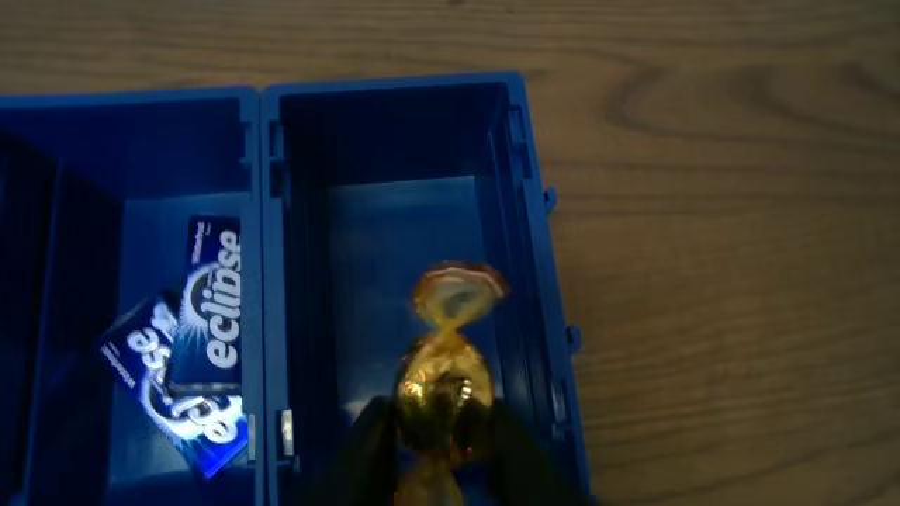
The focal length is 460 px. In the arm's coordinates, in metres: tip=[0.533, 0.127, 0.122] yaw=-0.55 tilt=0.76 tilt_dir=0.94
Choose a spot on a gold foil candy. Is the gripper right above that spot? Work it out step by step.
Gold foil candy: at (449, 380)
Spot straight below the gripper: (448, 398)
Gap right in the picture ~ -0.001 m
Gap up in the picture ~ 0.004 m
Picture right, in the arm's axes = (cos(yaw), sin(yaw)) = (cos(-0.55), sin(-0.55)) = (0.853, -0.523)
Picture up, in the arm's axes = (-sin(yaw), cos(yaw)) = (0.523, 0.853)
Move = gap right * picture right + gap up * picture up = -0.001 * (0.853, -0.523) + 0.004 * (0.523, 0.853) = (0.001, 0.004) m
Target = tip + move = (0.533, 0.127) + (0.001, 0.004) = (0.534, 0.131) m
Distance to move = sqrt(0.001**2 + 0.004**2) = 0.004 m
Lined up (within 0.02 m)? 0.004 < 0.02, so yes
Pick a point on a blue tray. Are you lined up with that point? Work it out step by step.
Blue tray: at (528, 211)
Spot straight below the gripper: (448, 398)
Gap right in the picture ~ 0.030 m
Gap up in the picture ~ 0.063 m
Picture right, in the arm's axes = (cos(yaw), sin(yaw)) = (cos(-0.55), sin(-0.55)) = (0.853, -0.523)
Picture up, in the arm's axes = (-sin(yaw), cos(yaw)) = (0.523, 0.853)
Move = gap right * picture right + gap up * picture up = 0.030 * (0.853, -0.523) + 0.063 * (0.523, 0.853) = (0.059, 0.038) m
Target = tip + move = (0.533, 0.127) + (0.059, 0.038) = (0.592, 0.165) m
Distance to move = sqrt(0.059**2 + 0.038**2) = 0.070 m
Lined up (within 0.02 m)? 0.070 >= 0.02, so no
